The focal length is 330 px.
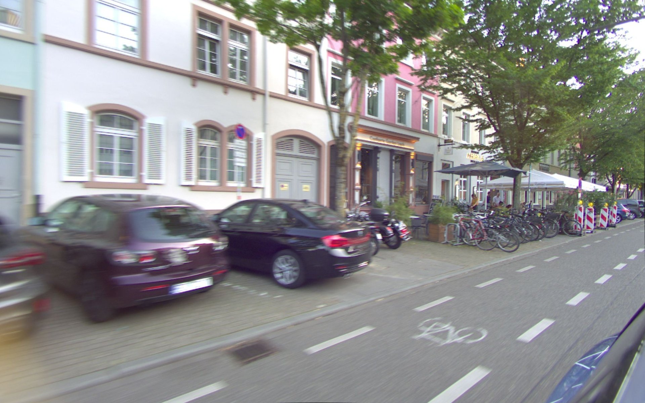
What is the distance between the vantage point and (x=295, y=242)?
18.1ft

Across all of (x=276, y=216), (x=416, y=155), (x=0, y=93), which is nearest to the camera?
(x=276, y=216)

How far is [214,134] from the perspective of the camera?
11272 millimetres

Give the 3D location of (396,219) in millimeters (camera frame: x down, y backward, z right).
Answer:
(589, -9484, 2235)

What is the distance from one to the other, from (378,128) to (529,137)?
656 cm

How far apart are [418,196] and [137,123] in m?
15.0

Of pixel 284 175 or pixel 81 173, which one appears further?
pixel 284 175

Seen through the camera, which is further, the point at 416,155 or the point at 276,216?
the point at 416,155

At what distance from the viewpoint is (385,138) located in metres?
15.6

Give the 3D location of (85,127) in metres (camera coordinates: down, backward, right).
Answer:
(-1.69, -8.29, -5.79)

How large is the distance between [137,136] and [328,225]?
664cm

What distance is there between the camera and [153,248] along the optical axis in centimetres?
390

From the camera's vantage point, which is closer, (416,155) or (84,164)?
(84,164)

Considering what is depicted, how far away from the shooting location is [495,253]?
9.35 meters

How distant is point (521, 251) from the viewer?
31.8 ft

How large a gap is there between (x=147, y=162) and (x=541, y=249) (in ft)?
38.9

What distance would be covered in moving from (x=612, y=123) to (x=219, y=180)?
24244 millimetres

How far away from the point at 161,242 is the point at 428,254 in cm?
686

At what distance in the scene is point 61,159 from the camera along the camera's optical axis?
8020mm

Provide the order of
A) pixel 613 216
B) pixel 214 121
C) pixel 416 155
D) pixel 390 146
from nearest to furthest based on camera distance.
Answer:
pixel 214 121
pixel 390 146
pixel 416 155
pixel 613 216

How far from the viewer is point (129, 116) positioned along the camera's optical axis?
9.09m

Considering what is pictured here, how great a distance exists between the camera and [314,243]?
5.47m

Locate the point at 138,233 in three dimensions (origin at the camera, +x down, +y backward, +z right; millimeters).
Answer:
(410, -3964, -2134)
